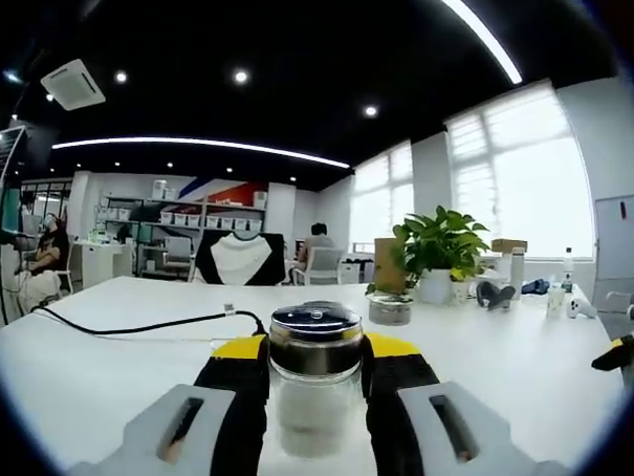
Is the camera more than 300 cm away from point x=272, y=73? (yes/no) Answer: no
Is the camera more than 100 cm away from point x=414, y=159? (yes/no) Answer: yes
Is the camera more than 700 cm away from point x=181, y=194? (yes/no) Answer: no
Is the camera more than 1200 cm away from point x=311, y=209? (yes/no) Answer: no
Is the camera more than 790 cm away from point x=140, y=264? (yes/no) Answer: no
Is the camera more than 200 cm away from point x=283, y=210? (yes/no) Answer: yes
